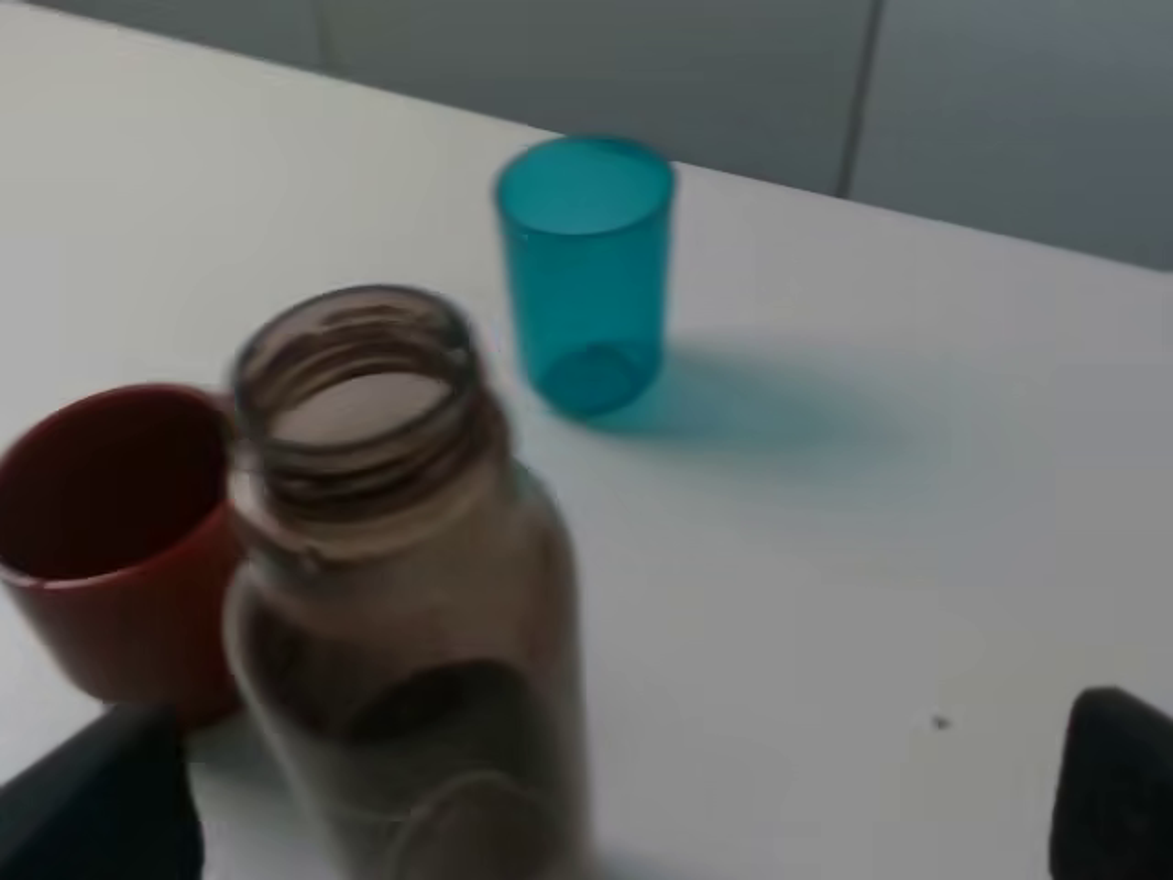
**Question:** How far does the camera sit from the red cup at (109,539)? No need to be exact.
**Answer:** 36 cm

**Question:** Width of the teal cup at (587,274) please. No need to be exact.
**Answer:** 6 cm

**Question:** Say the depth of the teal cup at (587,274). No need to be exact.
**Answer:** 40 cm

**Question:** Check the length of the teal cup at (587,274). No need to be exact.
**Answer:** 11 cm

